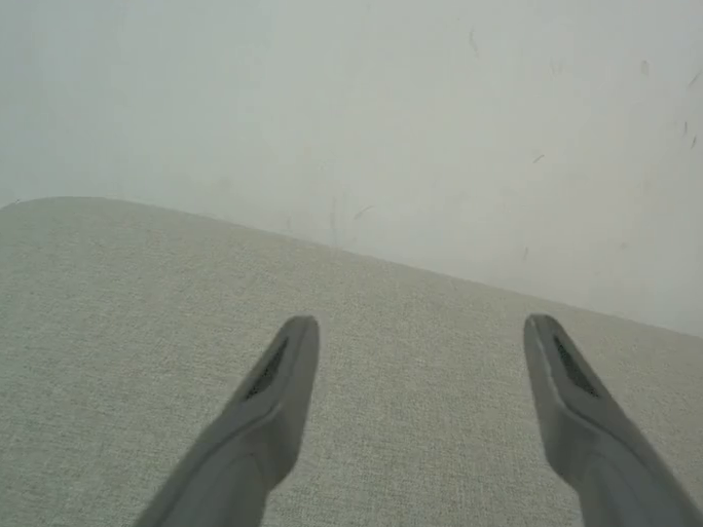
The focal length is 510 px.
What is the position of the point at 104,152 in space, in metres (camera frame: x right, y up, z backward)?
(-0.307, 0.139, -0.694)

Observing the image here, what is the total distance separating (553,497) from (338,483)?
115 millimetres

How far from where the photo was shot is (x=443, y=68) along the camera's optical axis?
57.3 cm

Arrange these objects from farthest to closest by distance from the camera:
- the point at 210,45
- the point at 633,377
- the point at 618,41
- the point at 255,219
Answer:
the point at 255,219, the point at 210,45, the point at 618,41, the point at 633,377

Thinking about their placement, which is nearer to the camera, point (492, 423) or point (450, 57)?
point (492, 423)

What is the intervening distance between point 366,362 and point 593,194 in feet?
1.38

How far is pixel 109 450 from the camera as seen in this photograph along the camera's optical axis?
264mm

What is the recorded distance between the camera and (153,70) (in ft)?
2.08

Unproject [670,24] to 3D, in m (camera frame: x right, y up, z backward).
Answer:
(0.350, 0.267, -0.507)

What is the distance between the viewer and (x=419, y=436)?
28.9 cm

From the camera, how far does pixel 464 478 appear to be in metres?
0.27

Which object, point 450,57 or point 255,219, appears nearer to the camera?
point 450,57

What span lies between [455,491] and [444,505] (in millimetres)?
11

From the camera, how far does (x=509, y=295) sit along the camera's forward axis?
48.3 cm

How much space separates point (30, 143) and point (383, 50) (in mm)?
465

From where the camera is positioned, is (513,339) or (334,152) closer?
(513,339)

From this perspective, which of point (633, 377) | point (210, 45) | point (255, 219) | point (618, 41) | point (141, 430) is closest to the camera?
point (141, 430)

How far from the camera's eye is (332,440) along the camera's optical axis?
0.28 meters

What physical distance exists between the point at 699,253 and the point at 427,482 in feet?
1.85

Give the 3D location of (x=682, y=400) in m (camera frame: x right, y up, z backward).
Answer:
(0.257, -0.108, -0.360)

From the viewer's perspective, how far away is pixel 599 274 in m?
0.65

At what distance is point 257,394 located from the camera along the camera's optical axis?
0.286 ft

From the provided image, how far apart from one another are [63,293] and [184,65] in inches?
13.79
